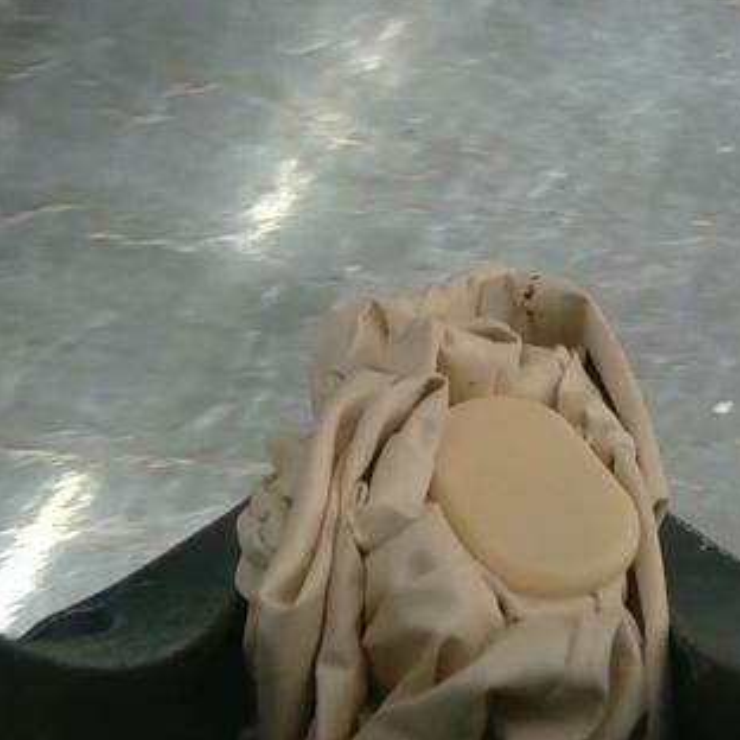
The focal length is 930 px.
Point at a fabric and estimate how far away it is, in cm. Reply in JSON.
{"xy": [458, 729], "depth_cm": 7.6}
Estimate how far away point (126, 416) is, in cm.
21.2
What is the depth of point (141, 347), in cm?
20.3
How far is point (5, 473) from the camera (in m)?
0.203
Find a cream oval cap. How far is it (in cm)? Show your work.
Position in the image: (532, 504)
Edges: (452, 408), (602, 586)
Apparent size = √((602 − 452)² + (586 − 408)²) = 233 px
True size ≈ 2.4 cm
Distance from the camera = focal length × true size ÷ apparent size = 930 × 2.4 ÷ 233 = 9.6 cm
